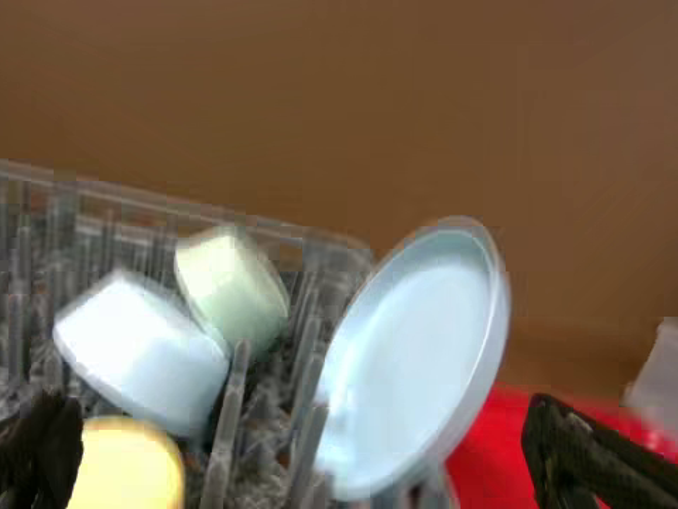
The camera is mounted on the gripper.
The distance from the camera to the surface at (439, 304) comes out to 0.308 m.
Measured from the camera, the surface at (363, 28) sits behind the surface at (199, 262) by 0.181 m.
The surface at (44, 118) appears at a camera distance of 0.536 m.
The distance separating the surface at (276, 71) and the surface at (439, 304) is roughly 0.372 m.
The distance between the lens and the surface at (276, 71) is 0.543 m.
